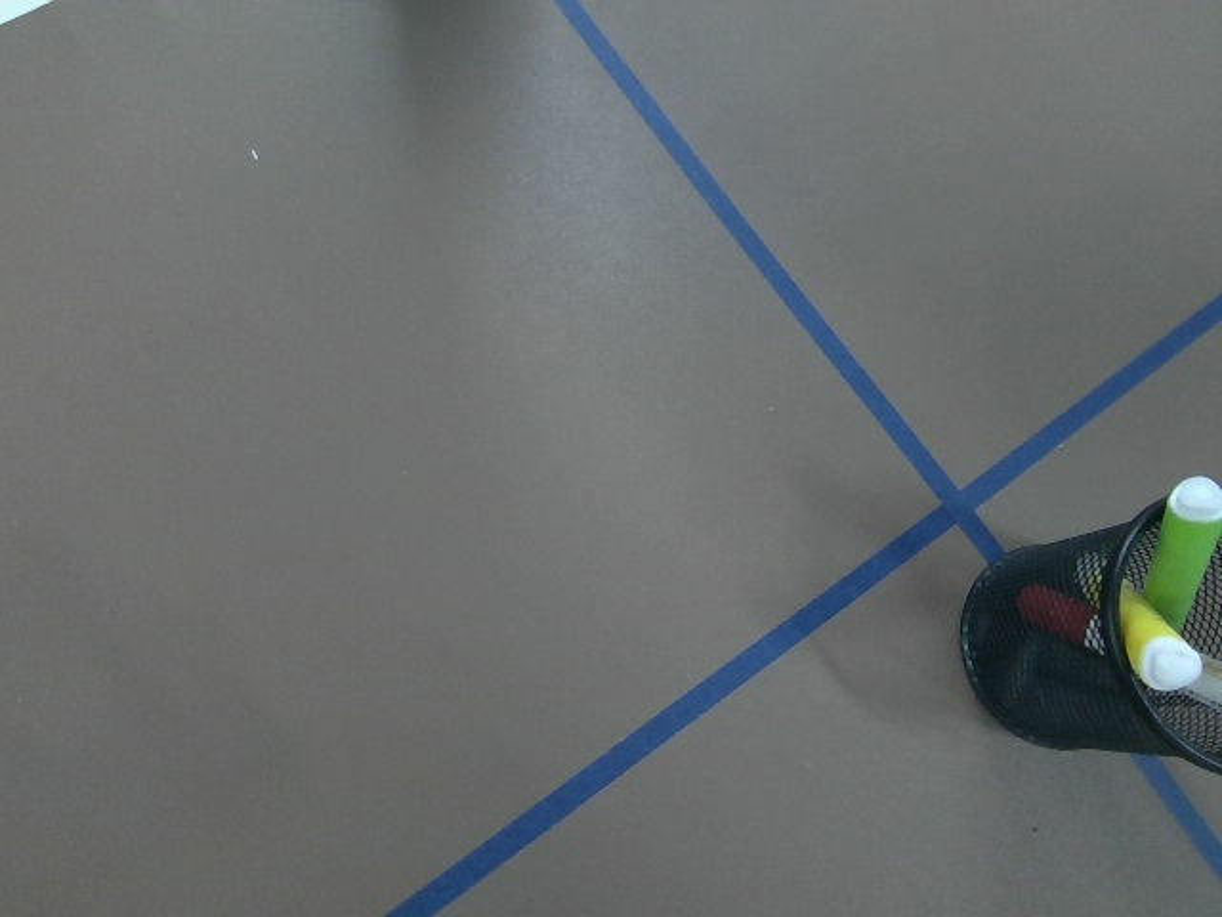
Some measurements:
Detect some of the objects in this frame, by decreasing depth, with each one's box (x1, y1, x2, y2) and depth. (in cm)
1. black mesh pen holder: [960, 501, 1222, 774], 32.2 cm
2. red marker: [1016, 585, 1104, 653], 32.1 cm
3. yellow marker: [1119, 581, 1203, 692], 26.3 cm
4. green marker: [1146, 478, 1222, 632], 26.0 cm

